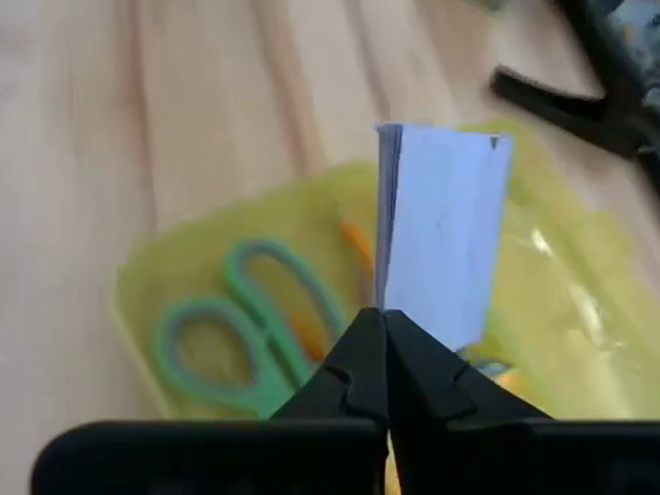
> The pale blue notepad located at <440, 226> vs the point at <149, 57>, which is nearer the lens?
Going with the pale blue notepad located at <440, 226>.
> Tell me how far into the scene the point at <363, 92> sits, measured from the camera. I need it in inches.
About 12.0 inches.
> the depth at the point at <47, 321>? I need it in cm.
It's about 18.0 centimetres away.
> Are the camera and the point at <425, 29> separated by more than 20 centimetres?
yes
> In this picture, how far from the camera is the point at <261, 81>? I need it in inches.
Maybe 10.9 inches.
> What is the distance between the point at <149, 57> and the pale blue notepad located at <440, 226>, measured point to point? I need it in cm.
Best guess: 21.3 centimetres.
